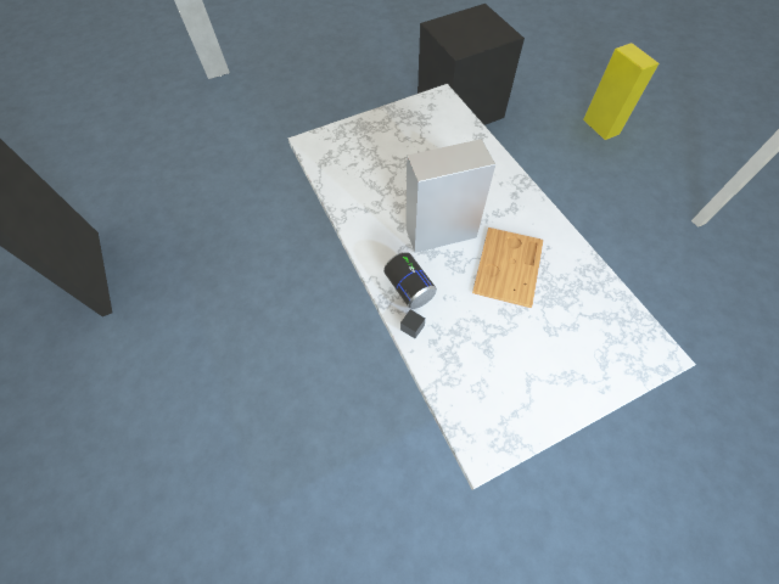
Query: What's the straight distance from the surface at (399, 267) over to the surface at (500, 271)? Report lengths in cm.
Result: 24.1 centimetres
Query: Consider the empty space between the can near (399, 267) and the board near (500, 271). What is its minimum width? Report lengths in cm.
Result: 8.6 centimetres
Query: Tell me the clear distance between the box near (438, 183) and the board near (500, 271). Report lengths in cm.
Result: 2.1 centimetres
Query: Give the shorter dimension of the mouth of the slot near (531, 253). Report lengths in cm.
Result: 2.1 centimetres
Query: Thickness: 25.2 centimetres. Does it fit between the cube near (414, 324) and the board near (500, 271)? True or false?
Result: false
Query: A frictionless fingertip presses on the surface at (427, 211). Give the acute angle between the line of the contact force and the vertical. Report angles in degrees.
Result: 90°
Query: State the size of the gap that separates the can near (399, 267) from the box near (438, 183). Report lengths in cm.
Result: 3.6 centimetres
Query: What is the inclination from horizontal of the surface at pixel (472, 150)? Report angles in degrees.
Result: 0°
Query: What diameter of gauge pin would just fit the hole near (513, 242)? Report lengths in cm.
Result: 3.7 centimetres
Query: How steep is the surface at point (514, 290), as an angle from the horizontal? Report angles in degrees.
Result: 0°
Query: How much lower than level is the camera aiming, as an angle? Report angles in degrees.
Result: 61°
